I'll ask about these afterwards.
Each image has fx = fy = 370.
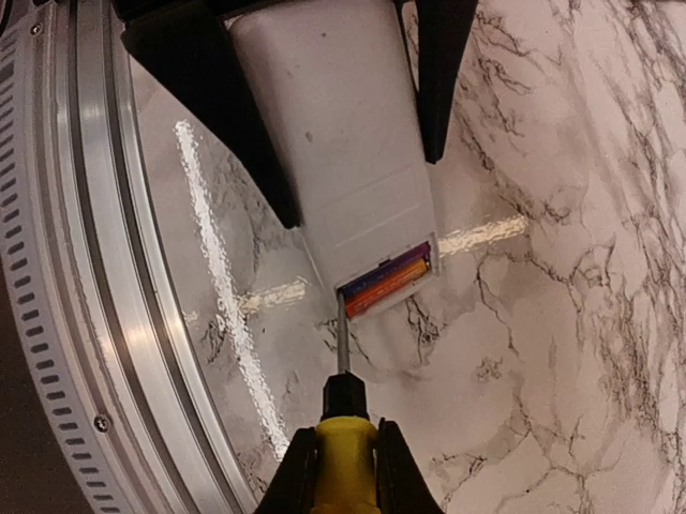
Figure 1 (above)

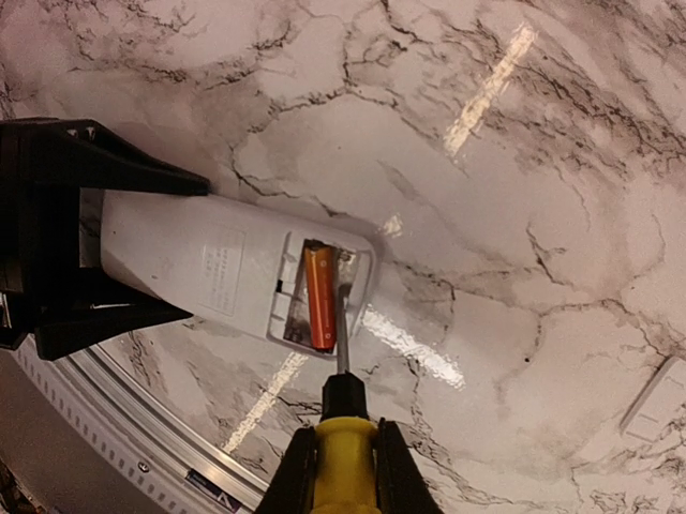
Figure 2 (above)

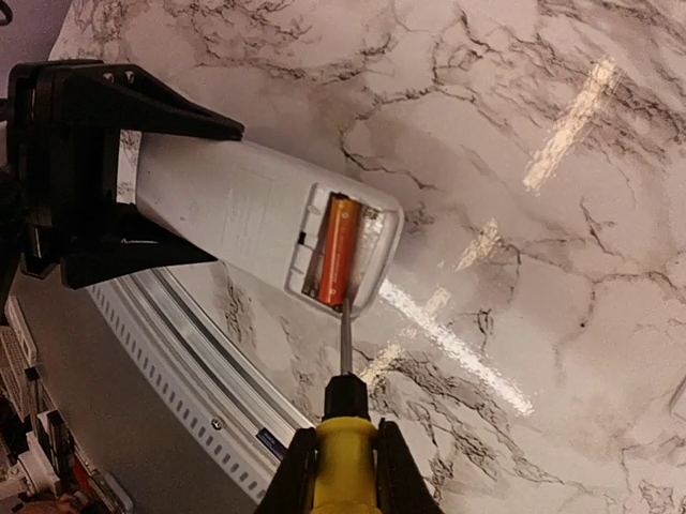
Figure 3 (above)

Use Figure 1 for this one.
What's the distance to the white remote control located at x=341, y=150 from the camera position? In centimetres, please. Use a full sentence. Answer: As far as I can tell, the white remote control located at x=341, y=150 is 11.4 centimeters from the camera.
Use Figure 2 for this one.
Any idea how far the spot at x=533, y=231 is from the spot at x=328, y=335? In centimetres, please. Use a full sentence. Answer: The estimated distance from the spot at x=328, y=335 to the spot at x=533, y=231 is 9.2 centimeters.
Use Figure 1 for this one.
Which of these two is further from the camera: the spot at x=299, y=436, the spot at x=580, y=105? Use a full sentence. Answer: Measured from the camera, the farther of the spot at x=299, y=436 and the spot at x=580, y=105 is the spot at x=580, y=105.
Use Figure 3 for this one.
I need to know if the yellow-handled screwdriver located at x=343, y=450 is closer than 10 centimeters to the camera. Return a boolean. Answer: True
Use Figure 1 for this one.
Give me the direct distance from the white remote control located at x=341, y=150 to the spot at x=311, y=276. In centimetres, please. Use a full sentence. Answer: The white remote control located at x=341, y=150 and the spot at x=311, y=276 are 8.0 centimeters apart.
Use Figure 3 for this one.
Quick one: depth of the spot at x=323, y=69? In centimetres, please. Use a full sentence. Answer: The spot at x=323, y=69 lies at roughly 19.3 centimeters from the camera.
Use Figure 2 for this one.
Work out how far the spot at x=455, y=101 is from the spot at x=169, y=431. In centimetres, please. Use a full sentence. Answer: A straight line from the spot at x=455, y=101 to the spot at x=169, y=431 would be 24.7 centimeters long.
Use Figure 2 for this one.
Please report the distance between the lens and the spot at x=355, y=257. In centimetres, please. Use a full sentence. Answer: The camera sees the spot at x=355, y=257 at a depth of 14.1 centimeters.
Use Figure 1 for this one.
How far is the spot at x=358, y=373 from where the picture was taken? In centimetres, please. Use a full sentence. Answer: The spot at x=358, y=373 appears at a camera distance of 18.1 centimeters.
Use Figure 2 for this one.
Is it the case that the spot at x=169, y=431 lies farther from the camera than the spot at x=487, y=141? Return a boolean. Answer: True
